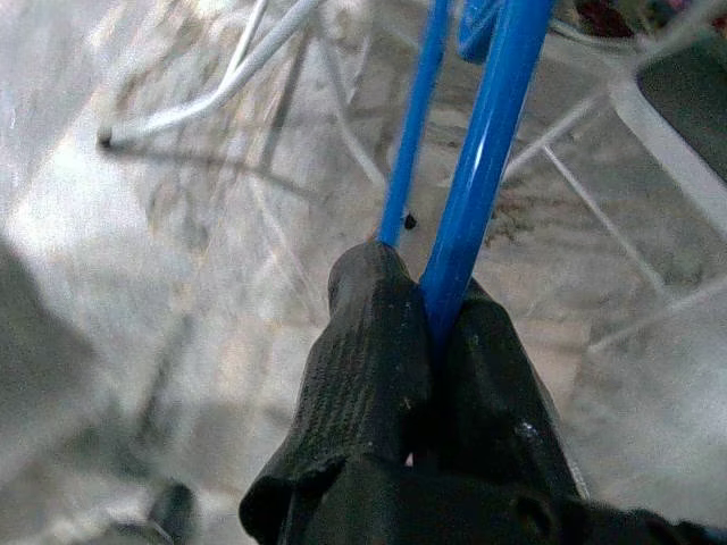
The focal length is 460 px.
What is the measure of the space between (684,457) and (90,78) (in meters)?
1.403

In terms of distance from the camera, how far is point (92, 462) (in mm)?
657

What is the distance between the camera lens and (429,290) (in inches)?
2.82

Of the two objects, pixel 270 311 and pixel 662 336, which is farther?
pixel 662 336

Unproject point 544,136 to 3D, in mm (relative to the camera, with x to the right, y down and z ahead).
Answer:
(365, -263, 905)

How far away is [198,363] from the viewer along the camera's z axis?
2.431ft

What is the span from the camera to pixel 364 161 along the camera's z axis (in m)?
0.871

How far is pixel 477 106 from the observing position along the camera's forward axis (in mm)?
68

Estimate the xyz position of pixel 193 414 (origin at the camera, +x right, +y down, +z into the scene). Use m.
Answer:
(-0.259, 0.226, 0.711)

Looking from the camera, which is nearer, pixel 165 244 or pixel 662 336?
pixel 165 244

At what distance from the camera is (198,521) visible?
0.664 meters

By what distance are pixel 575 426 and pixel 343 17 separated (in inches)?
41.70

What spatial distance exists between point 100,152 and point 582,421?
1046mm

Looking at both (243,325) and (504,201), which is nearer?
(243,325)

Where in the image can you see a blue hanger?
[492, 135]

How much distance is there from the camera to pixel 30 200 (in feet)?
2.524

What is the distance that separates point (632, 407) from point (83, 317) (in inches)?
41.14

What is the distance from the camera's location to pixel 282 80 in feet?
3.263
